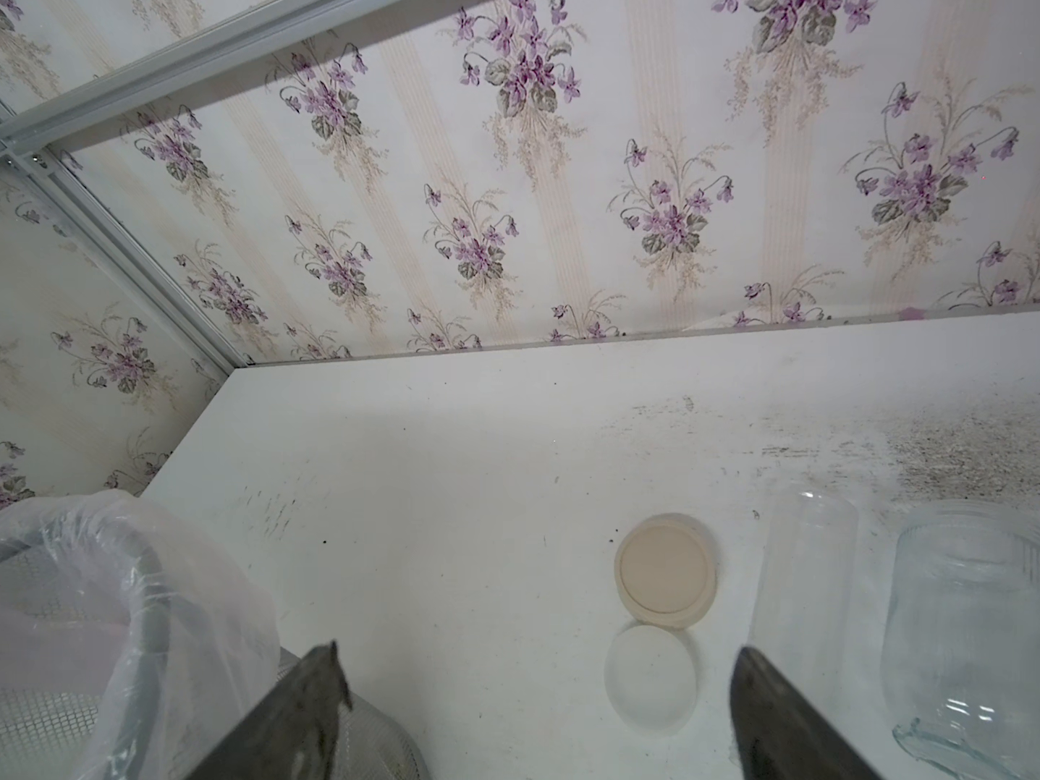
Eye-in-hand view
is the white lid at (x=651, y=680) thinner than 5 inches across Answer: yes
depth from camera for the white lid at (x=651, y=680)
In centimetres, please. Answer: around 36.2 centimetres
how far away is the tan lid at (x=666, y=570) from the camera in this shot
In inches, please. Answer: around 15.9 inches
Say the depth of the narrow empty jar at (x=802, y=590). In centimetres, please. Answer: around 37.0 centimetres
